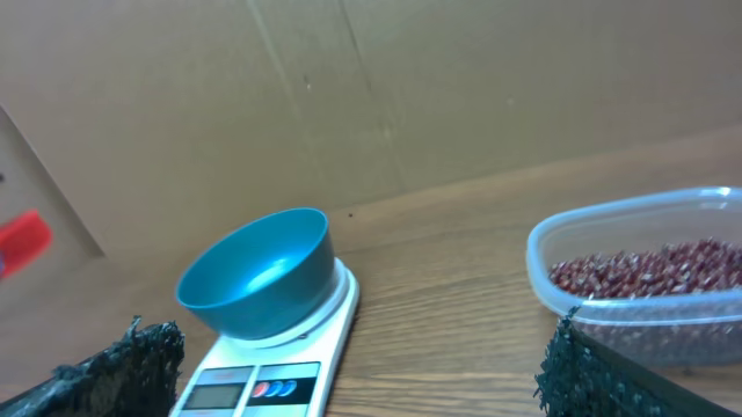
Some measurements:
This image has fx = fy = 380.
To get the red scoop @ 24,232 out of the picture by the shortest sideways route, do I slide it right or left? Left
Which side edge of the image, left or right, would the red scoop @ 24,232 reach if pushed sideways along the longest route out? Right
